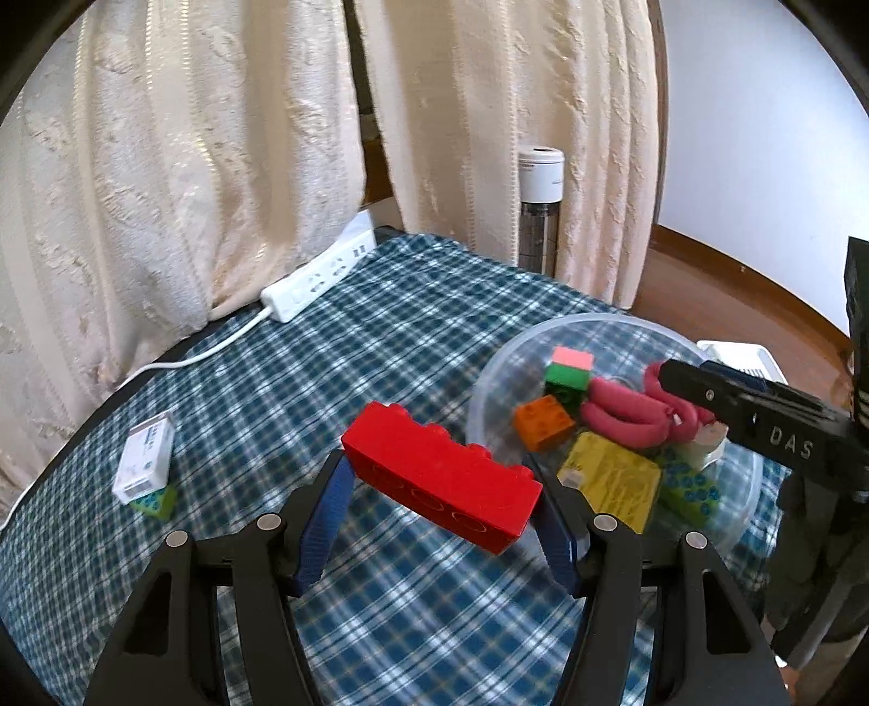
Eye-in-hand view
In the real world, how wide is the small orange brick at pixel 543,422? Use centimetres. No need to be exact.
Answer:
4 cm
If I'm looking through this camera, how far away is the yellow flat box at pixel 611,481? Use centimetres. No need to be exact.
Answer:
16 cm
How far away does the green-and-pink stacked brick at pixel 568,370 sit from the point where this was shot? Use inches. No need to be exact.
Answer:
9 in
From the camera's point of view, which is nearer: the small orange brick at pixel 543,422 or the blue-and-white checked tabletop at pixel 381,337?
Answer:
the small orange brick
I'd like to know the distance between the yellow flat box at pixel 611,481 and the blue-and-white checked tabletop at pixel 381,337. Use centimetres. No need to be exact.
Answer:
25 cm
